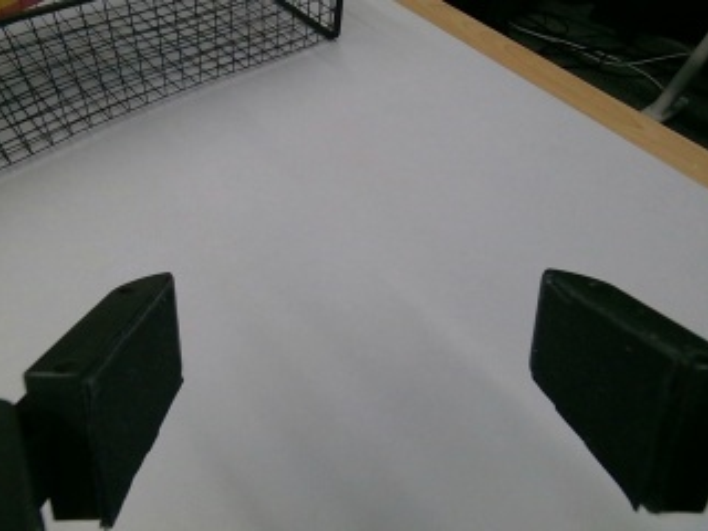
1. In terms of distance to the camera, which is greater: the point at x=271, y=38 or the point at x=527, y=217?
The point at x=271, y=38.
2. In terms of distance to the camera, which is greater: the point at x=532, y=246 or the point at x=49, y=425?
The point at x=532, y=246.
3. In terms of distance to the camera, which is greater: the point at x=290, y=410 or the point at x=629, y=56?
The point at x=629, y=56.
